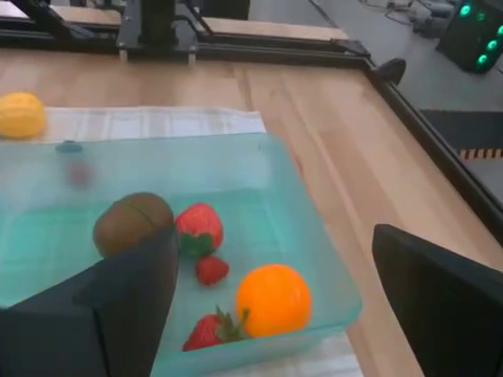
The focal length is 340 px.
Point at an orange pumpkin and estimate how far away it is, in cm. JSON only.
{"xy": [272, 291], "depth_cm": 23.4}
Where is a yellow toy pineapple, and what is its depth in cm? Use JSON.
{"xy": [14, 116], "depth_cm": 34.2}
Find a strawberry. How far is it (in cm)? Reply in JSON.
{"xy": [212, 268], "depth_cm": 27.3}
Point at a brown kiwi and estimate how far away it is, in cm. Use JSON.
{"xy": [137, 216], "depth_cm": 26.4}
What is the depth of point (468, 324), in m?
0.066
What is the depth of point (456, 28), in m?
3.015
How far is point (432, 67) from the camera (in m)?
2.909
